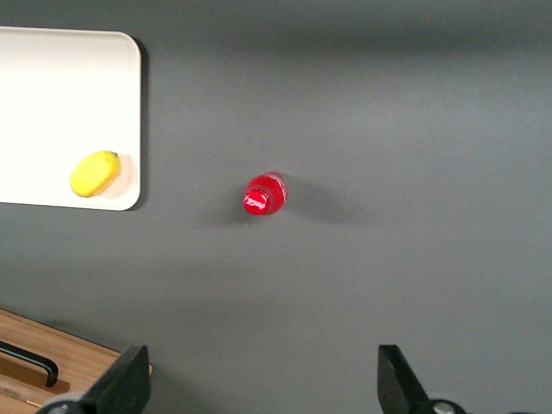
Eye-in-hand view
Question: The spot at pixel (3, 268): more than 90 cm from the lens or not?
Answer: No

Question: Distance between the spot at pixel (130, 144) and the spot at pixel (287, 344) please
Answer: About 40.4 cm

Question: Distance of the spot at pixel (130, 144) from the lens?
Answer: About 60.6 cm

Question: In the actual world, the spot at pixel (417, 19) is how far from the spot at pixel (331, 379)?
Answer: About 57.0 cm

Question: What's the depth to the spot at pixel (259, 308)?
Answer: About 62.7 cm

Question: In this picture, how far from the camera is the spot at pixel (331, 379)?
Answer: About 63.4 cm

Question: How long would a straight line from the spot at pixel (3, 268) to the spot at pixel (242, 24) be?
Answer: About 55.4 cm

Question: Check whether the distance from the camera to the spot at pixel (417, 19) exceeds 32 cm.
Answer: Yes

